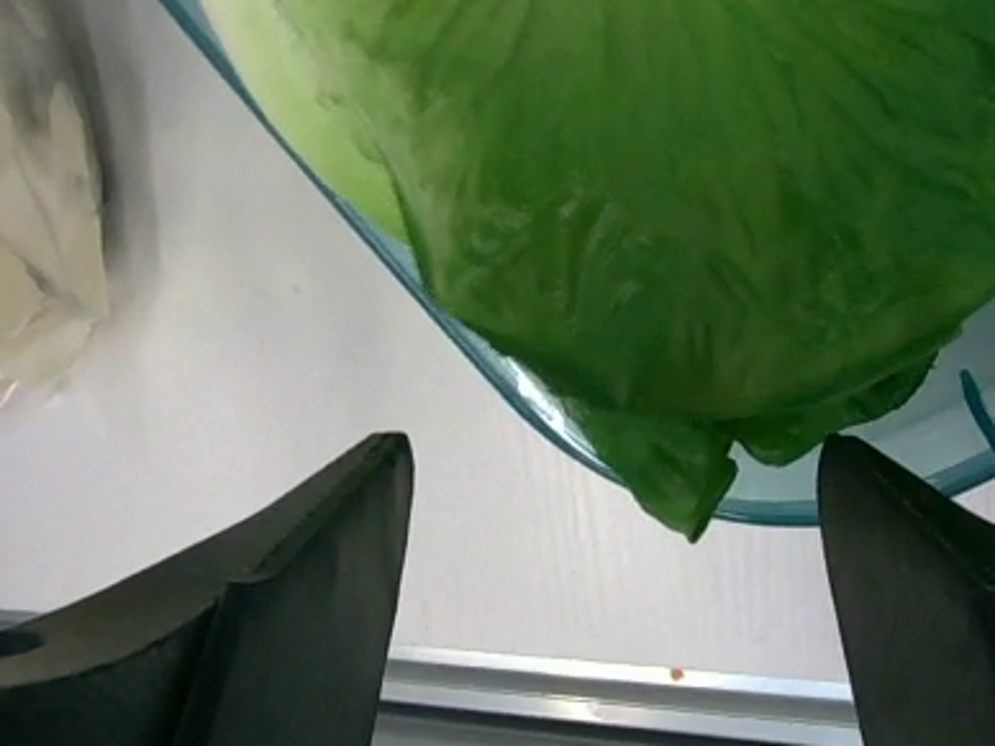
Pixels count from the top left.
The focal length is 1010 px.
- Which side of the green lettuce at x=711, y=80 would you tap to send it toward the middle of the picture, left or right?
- right
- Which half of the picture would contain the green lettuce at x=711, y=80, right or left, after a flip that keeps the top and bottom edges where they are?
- left
